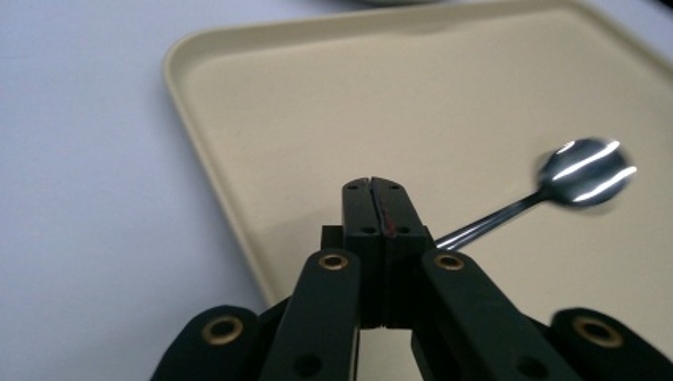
What distance is the surface at (359,46) from the camera at? No need to be exact.
Answer:
9 in.
What distance is the surface at (132,311) from the camera at? No need to be exact.
Answer:
4 in.
What distance is the surface at (159,129) from the camera at? No need to be exact.
Answer:
6 in.
What distance is the surface at (103,311) from the camera at? No need to be exact.
Answer:
4 in.
What distance is the surface at (511,50) from the camera at? No need to be exact.
Answer:
10 in.
What distance is the surface at (380,88) from the camera at? No need to be exact.
Answer:
8 in.
